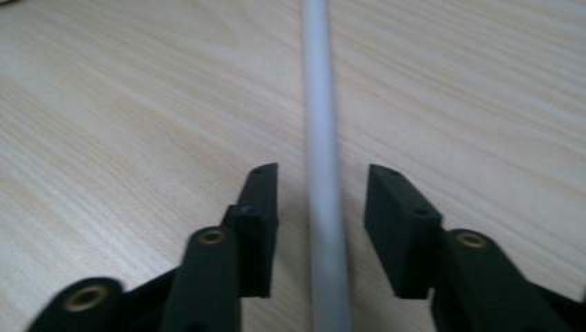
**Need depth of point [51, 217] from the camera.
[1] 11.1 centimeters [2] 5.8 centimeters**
[1] 11.1 centimeters

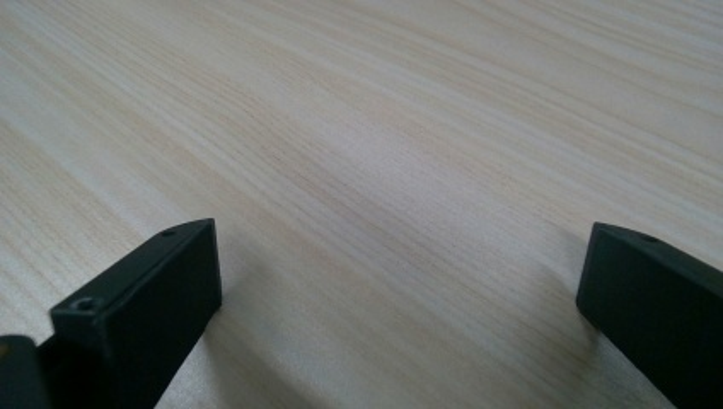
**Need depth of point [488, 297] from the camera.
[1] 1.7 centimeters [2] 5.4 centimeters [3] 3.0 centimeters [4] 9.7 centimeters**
[4] 9.7 centimeters

